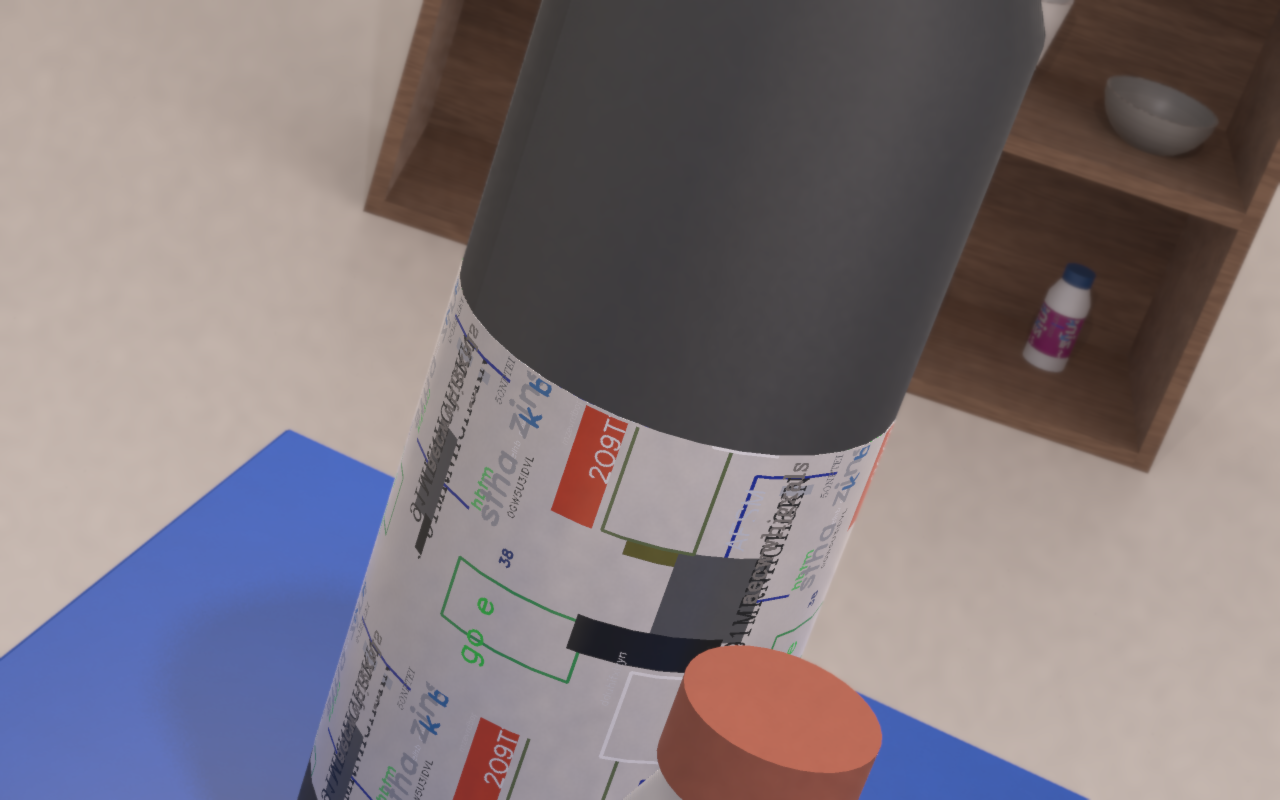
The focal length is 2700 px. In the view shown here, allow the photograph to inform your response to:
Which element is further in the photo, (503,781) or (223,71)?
(223,71)

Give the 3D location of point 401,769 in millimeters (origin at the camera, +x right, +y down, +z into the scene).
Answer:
(-46, 71, 523)

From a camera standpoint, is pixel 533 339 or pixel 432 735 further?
pixel 432 735

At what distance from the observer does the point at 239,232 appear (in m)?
2.40

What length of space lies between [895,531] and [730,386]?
1.82 meters

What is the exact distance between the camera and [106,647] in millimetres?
641

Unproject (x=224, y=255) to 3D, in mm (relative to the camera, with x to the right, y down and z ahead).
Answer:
(-361, -125, 2347)

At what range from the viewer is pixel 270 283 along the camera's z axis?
232.7 centimetres

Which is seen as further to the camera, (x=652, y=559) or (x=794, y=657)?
(x=652, y=559)

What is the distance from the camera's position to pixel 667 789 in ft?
1.28

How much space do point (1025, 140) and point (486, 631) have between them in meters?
1.96

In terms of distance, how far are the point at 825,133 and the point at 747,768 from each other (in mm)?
123

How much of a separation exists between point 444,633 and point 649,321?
0.262ft

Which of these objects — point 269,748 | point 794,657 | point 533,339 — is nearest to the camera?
point 794,657

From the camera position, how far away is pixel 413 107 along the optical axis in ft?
8.16

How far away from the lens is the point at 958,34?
45.2cm

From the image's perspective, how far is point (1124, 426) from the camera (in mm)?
2573

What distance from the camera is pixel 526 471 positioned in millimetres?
489

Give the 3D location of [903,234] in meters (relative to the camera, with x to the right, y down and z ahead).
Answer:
(0.046, -0.029, 0.468)

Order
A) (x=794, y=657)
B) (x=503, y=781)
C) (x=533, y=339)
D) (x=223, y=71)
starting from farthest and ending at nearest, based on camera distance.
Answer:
1. (x=223, y=71)
2. (x=503, y=781)
3. (x=533, y=339)
4. (x=794, y=657)

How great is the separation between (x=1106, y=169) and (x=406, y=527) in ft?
6.45

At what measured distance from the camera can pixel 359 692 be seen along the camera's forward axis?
532mm

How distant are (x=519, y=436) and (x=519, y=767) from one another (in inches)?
2.63
